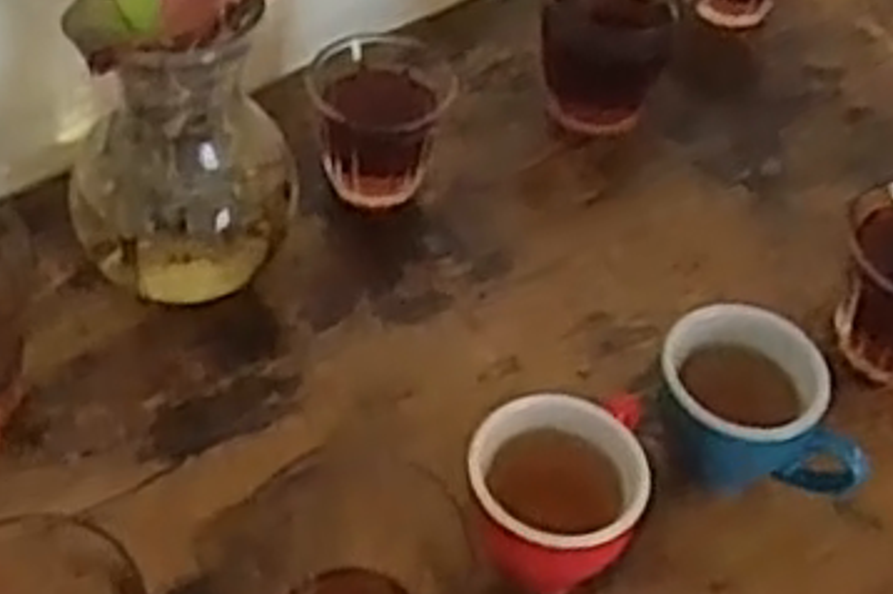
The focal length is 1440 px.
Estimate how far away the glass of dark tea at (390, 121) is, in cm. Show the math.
Endpoints: (380, 33), (380, 210)
Physical size ≈ 8.5 cm
Apparent size = 210 - 33 = 177 px
Depth = focal length · physical size / apparent size = 1440 · 8.5 / 177 = 69.2 cm
